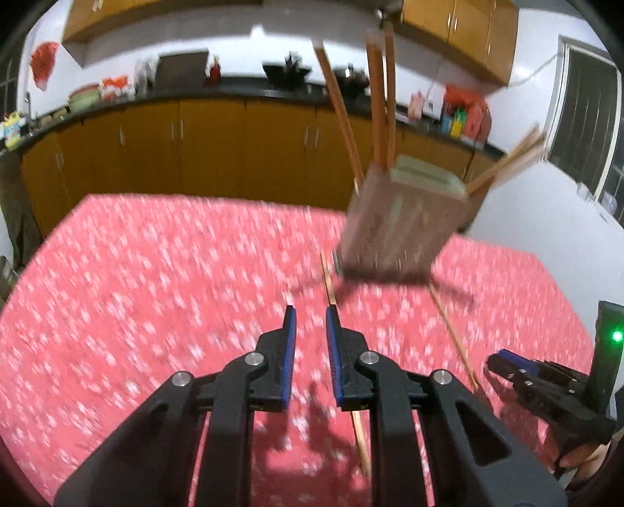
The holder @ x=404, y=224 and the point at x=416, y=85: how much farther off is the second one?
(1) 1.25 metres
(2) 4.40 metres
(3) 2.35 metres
(1)
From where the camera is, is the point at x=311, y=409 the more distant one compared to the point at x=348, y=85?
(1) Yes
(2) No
(2)
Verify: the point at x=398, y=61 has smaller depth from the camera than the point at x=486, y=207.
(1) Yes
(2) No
(1)
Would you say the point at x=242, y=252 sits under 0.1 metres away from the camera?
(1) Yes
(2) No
(2)
